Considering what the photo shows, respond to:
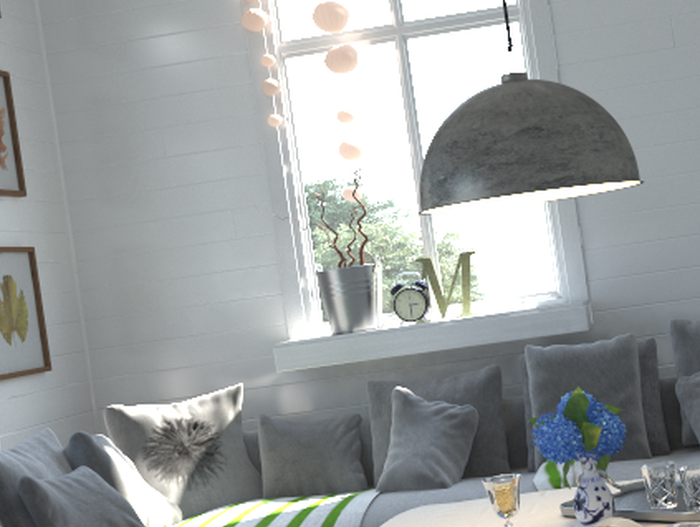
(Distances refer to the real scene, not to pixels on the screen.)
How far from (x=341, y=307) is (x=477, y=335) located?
26.1 inches

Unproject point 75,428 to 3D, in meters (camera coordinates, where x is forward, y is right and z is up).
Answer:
(7.24, -1.31, -0.79)

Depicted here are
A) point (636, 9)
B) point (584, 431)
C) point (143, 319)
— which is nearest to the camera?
point (584, 431)

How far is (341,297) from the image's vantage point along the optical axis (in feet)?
22.8

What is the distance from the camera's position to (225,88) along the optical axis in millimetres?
7317

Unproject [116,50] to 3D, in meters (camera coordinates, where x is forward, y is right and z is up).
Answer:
(7.44, -1.14, 1.05)

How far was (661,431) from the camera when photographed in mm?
6333

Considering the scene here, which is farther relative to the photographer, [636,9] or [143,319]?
[143,319]

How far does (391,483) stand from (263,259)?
4.96 ft

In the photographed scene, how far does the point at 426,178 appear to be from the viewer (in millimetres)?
3751

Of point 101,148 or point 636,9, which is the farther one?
point 101,148

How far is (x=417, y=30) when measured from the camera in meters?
7.15

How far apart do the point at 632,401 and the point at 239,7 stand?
2752 millimetres

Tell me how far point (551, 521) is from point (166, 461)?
299 cm

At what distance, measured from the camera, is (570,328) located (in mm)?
6656

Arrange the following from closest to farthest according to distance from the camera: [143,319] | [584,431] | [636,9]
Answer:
[584,431] < [636,9] < [143,319]

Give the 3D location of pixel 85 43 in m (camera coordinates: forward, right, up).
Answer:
(7.48, -1.29, 1.08)

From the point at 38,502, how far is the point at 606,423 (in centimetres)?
244

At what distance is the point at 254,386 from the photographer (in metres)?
7.30

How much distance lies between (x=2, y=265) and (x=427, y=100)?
211 cm

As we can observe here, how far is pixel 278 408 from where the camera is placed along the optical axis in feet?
23.9

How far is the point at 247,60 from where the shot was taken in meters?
7.29
